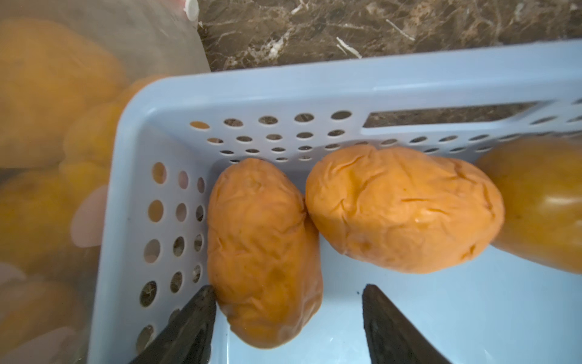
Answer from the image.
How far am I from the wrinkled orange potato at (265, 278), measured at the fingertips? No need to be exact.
2 cm.

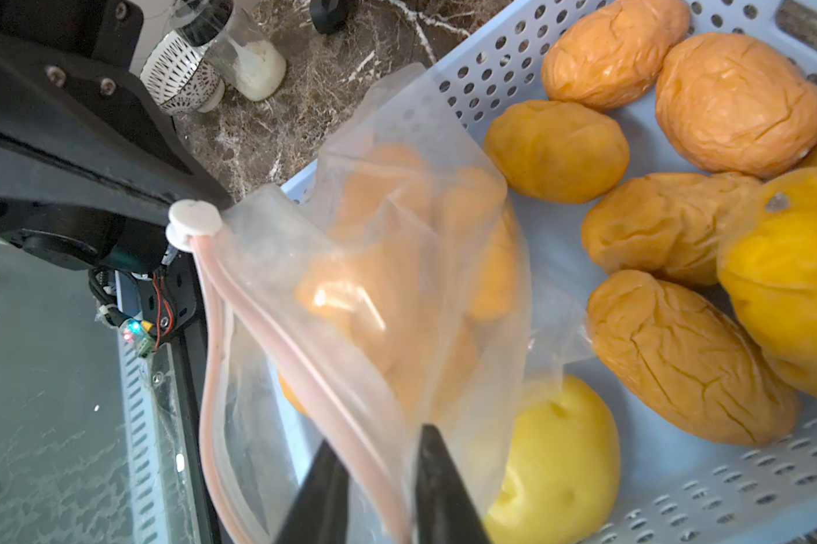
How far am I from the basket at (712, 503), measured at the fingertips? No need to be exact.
16 cm.

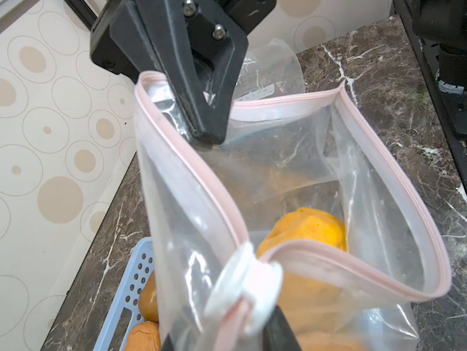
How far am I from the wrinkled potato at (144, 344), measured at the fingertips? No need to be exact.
33 cm.

